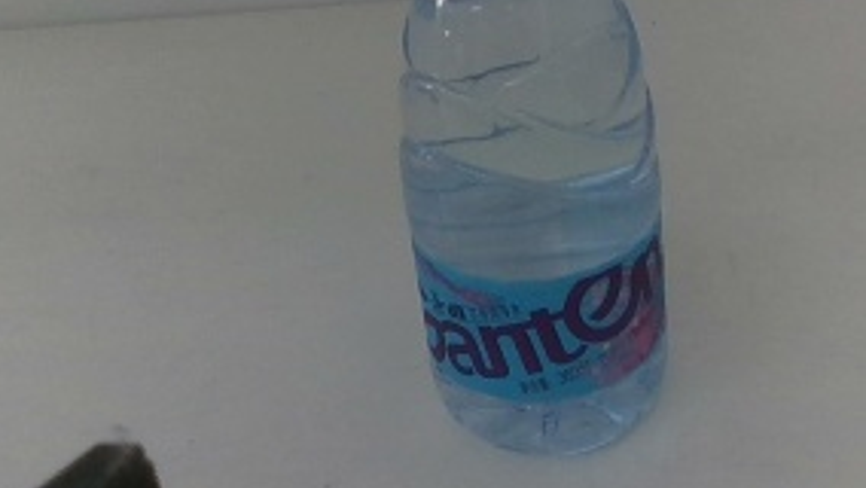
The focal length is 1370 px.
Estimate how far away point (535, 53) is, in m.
0.312
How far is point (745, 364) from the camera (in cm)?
39.3
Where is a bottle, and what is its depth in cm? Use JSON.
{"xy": [529, 108], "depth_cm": 31.6}
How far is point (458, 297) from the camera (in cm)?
33.9
